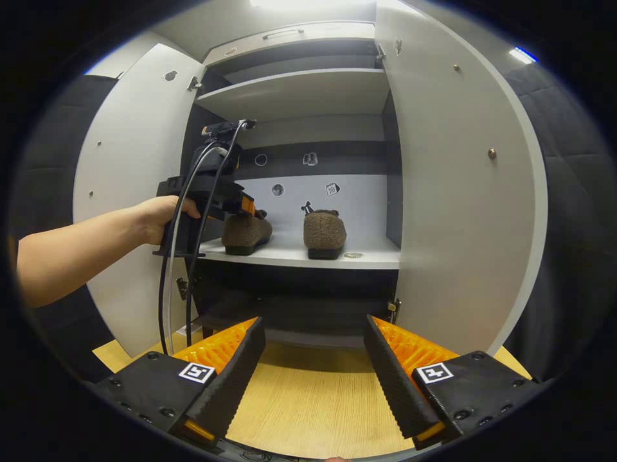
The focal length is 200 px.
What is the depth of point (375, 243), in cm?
50.0
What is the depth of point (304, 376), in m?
0.36
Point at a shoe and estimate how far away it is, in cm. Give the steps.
Pixel: (324, 231)
Edge pixels: (304, 234), (346, 234)
Size in the image = 346 - 304 = 42 px
Actual size ≈ 7.6 cm
Depth = focal length · actual size / size in the image = 200 · 7.6 / 42 = 36.2 cm
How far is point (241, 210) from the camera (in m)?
0.36
